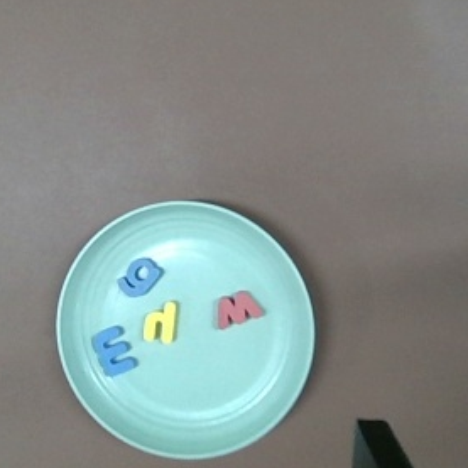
- the green plate at <200, 406> physical width: 201 mm
- the green plate at <200, 406> range from camera: 525 mm
